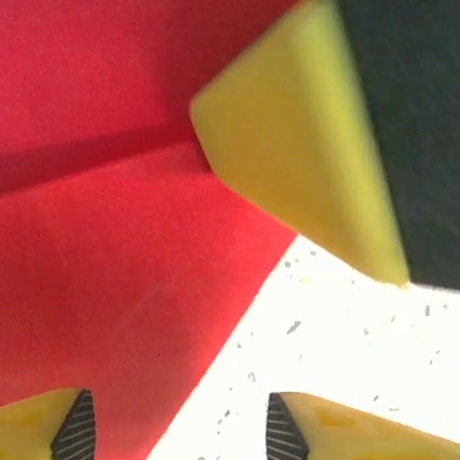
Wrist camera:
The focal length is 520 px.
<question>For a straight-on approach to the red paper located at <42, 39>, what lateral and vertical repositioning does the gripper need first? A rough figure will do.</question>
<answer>Left by 1 inch, up by 2 inches</answer>
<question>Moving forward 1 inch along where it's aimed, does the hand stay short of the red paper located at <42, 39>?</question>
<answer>Yes</answer>
